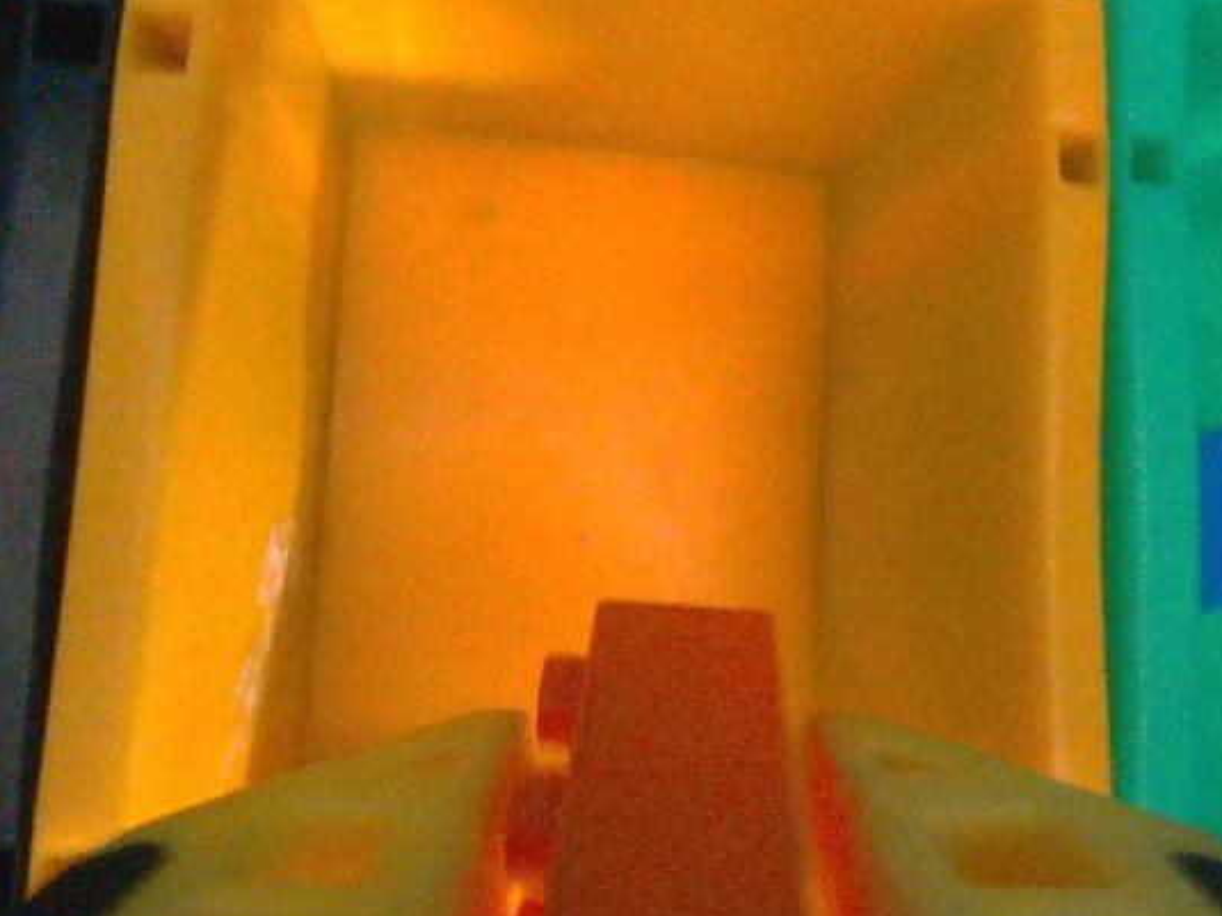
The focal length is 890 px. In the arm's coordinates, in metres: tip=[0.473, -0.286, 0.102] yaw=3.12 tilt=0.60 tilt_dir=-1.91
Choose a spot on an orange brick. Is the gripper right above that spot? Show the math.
Orange brick: pixel (677, 846)
Going straight down, the gripper lands at: (665, 757)
Gap right in the image ~ -0.004 m
Gap up in the image ~ -0.001 m
Image right, in the arm's axes = (cos(yaw), sin(yaw)) = (cos(3.12), sin(3.12)) = (-1.000, 0.022)
Image up, in the arm's axes = (-sin(yaw), cos(yaw)) = (-0.022, -1.000)
Move = gap right * image right + gap up * image up = -0.004 * (-1.000, 0.022) + (-0.001) * (-0.022, -1.000) = (0.004, 0.001) m
New position = tip + move = (0.473, -0.286) + (0.004, 0.001) = (0.477, -0.285) m
Length of the move = sqrt(0.004**2 + 0.001**2) = 0.004 m
Lined up (within 0.02 m)? 0.004 < 0.02, so yes
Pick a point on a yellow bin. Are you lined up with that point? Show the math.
Yellow bin: pixel (588, 21)
Going straight down, the gripper lands at: (665, 757)
Gap right in the image ~ -0.006 m
Gap up in the image ~ 0.098 m
Image right, in the arm's axes = (cos(yaw), sin(yaw)) = (cos(3.12), sin(3.12)) = (-1.000, 0.022)
Image up, in the arm's axes = (-sin(yaw), cos(yaw)) = (-0.022, -1.000)
Move = gap right * image right + gap up * image up = -0.006 * (-1.000, 0.022) + 0.098 * (-0.022, -1.000) = (0.004, -0.098) m
New position = tip + move = (0.473, -0.286) + (0.004, -0.098) = (0.477, -0.384) m
Length of the move = sqrt(0.004**2 + (-0.098)**2) = 0.098 m
Lined up (within 0.02 m)? 0.098 >= 0.02, so no
